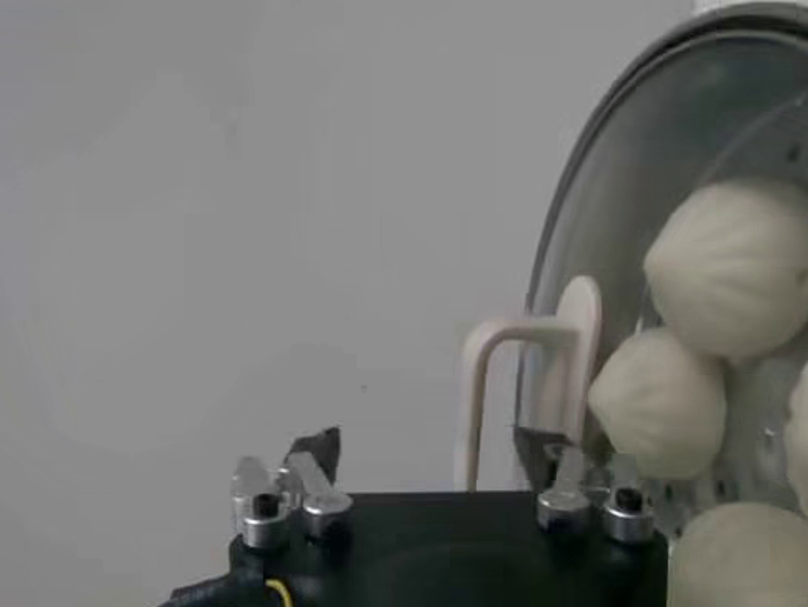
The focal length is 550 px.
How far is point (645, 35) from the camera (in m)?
0.496
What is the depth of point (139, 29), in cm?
48.4
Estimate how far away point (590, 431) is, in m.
0.304
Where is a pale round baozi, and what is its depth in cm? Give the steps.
Location: (735, 260)
Edge pixels: (720, 184), (757, 353)
Apparent size = sqrt((757 - 720)^2 + (353 - 184)^2) = 173 px
Physical size ≈ 7.0 cm
Depth = focal length * physical size / apparent size = 550 * 7.0 / 173 = 22.3 cm
